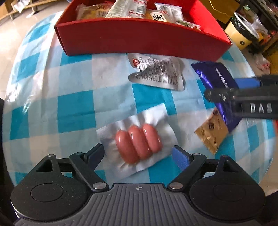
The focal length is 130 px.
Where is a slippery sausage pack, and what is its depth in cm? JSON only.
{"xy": [137, 139], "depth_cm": 15.1}
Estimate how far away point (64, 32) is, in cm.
12.9
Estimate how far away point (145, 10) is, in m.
0.169
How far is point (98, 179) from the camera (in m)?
0.066
